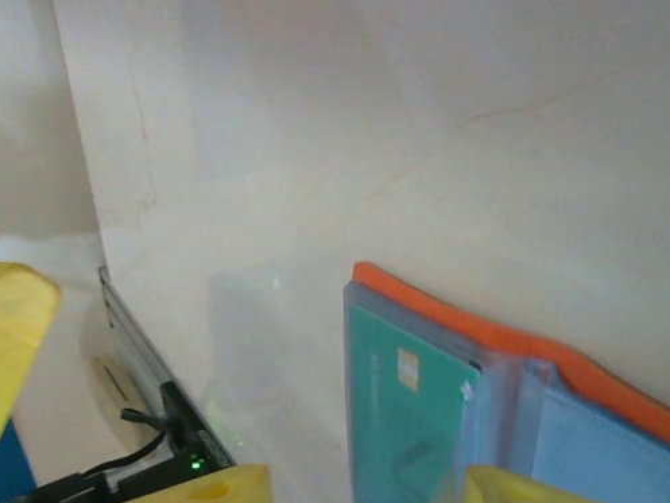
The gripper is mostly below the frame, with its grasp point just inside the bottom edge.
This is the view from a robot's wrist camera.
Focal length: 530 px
### Please find the distance between the teal credit card near (410, 378) and the gripper's fingertips.
6.0 centimetres

